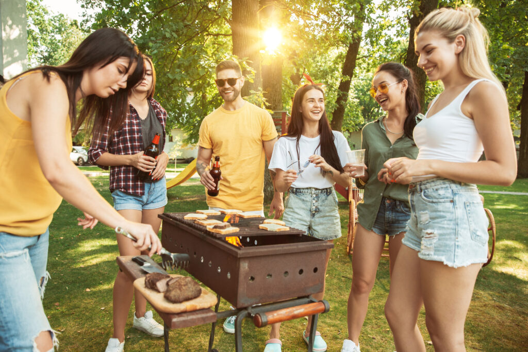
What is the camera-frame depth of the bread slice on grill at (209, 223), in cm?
243.6
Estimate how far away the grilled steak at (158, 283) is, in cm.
183.8
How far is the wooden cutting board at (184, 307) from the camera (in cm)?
170.8
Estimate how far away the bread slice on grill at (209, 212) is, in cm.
291.8
